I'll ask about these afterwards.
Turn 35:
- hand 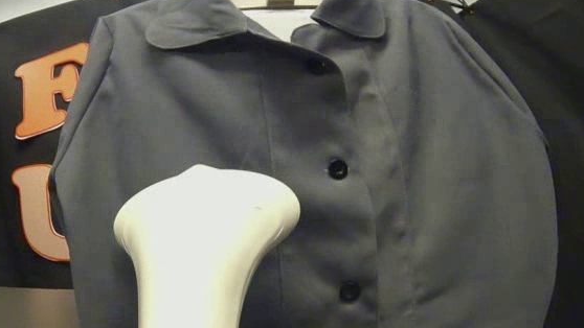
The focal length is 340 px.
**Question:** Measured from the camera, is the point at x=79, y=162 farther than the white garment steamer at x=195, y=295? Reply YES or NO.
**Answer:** YES.

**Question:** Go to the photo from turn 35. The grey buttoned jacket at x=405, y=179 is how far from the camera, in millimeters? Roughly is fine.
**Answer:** Looks like 257 millimeters.

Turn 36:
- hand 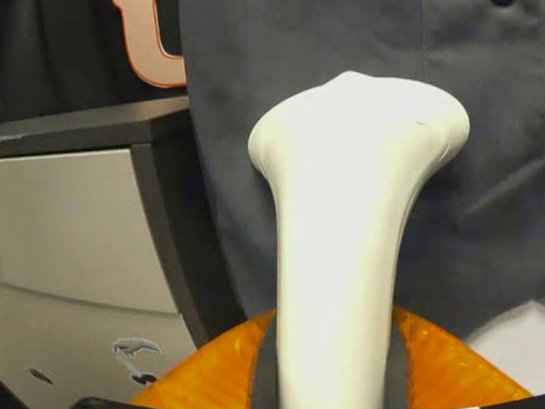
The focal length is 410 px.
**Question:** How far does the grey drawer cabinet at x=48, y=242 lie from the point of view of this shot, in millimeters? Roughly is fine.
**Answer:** It's about 319 millimeters away.

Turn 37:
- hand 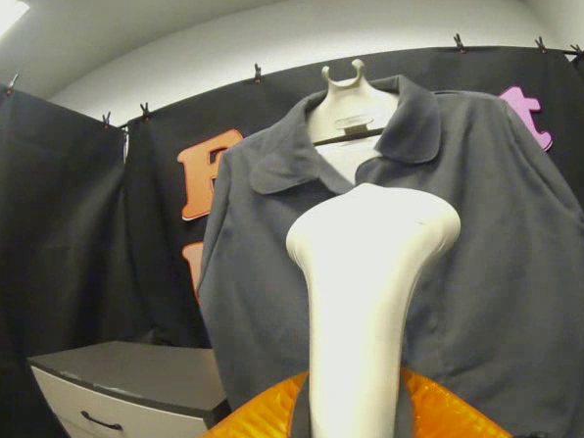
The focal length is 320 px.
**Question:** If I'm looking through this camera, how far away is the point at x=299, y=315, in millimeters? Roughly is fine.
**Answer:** I'd estimate 324 millimeters.

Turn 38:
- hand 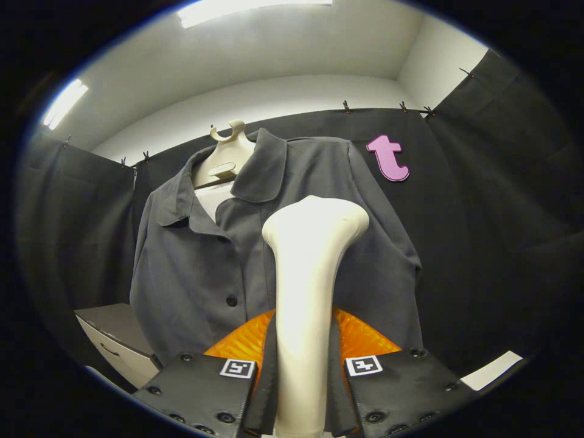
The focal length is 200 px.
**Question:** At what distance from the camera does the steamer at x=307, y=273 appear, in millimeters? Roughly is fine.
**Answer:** Depth: 122 millimeters.

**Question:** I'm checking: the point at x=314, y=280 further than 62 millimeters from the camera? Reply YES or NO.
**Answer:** YES.

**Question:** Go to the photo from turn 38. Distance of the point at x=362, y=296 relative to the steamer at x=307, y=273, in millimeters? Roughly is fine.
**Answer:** Close to 110 millimeters.

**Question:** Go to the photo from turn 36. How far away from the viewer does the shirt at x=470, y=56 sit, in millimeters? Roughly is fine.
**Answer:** Looks like 191 millimeters.

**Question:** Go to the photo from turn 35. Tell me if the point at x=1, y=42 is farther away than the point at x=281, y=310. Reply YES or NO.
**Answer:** YES.

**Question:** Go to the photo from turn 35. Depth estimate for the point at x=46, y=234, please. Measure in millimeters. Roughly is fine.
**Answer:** Roughly 751 millimeters.

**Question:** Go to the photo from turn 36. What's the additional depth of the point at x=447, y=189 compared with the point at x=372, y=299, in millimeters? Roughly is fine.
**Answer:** The point at x=447, y=189 is 95 millimeters farther back.

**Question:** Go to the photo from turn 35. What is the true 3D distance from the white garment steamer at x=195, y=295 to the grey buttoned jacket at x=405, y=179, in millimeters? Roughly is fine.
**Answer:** 195 millimeters or so.

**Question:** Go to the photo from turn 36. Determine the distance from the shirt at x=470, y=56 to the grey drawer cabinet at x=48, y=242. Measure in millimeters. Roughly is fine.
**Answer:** Estimated: 359 millimeters.

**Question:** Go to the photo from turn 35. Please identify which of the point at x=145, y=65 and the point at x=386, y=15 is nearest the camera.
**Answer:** It looks like the point at x=145, y=65 is nearer.

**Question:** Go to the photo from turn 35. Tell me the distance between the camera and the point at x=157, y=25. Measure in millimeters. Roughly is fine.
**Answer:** 284 millimeters.

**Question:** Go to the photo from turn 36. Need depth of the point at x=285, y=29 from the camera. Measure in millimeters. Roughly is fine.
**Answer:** That's 215 millimeters.

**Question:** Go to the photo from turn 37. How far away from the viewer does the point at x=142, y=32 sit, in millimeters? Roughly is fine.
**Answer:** Around 1996 millimeters.

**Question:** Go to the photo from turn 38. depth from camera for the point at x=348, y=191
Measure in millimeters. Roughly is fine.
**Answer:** I'd say 238 millimeters.

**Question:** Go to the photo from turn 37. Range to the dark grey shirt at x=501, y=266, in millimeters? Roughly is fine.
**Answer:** About 261 millimeters from the camera.

